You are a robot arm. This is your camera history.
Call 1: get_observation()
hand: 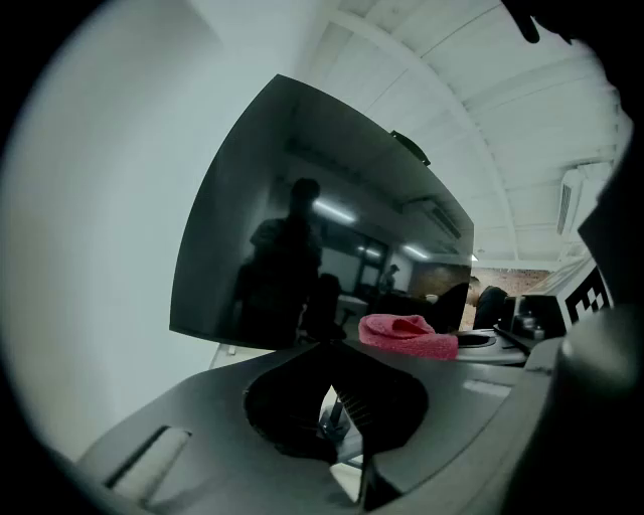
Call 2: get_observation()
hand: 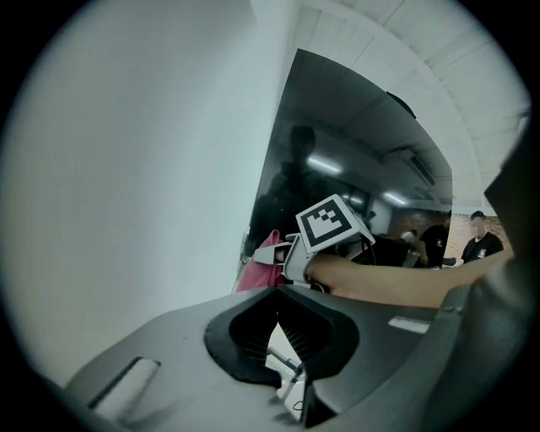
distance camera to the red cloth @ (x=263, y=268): 0.21 metres
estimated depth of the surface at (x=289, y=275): 0.15 metres
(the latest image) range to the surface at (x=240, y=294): 0.09 metres
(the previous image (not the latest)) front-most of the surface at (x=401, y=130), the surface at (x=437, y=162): the surface at (x=401, y=130)
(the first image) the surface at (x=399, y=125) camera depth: 1.21 metres
